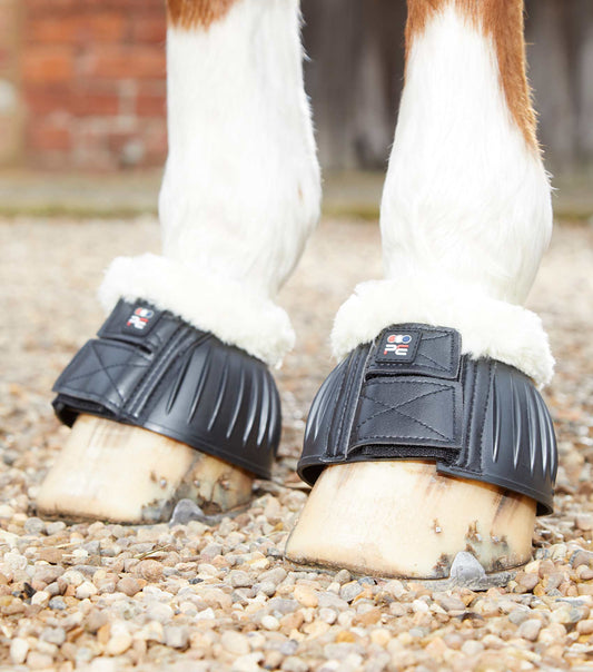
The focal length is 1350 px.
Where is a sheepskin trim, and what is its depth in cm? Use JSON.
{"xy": [452, 313], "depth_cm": 78.5}
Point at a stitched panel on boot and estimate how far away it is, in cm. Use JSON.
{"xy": [408, 413], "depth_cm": 76.7}
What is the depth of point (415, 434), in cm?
76.0
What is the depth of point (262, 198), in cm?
90.2
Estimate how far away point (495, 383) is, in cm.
78.1
